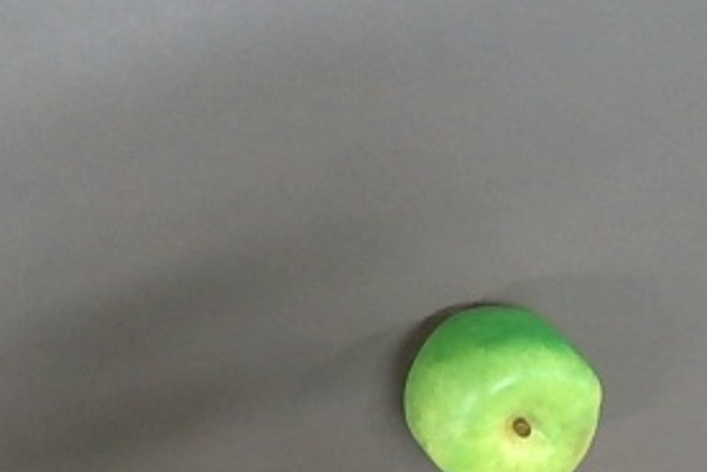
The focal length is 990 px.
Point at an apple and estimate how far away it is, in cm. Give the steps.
Pixel: (504, 401)
Edges: (437, 467), (565, 339)
Size in the image = sqrt((565 - 437)**2 + (467 - 339)**2) = 181 px
Real size ~ 7.5 cm
Distance from the camera = focal length * real size / size in the image = 990 * 7.5 / 181 = 41.0 cm
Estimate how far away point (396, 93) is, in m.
0.421
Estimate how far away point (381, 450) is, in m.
0.480
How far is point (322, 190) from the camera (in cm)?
43.4
